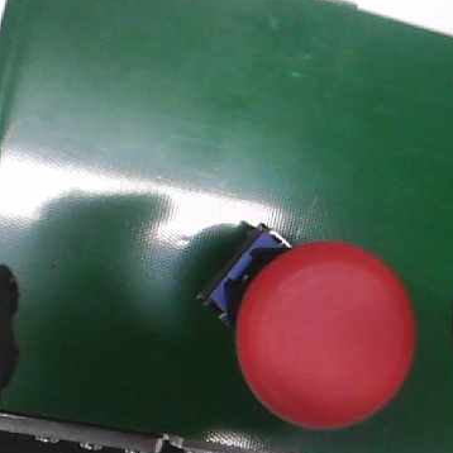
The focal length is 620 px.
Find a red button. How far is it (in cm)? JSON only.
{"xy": [324, 325], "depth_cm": 13.5}
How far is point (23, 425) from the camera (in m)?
0.183
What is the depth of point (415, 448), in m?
0.206
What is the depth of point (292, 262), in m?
0.138
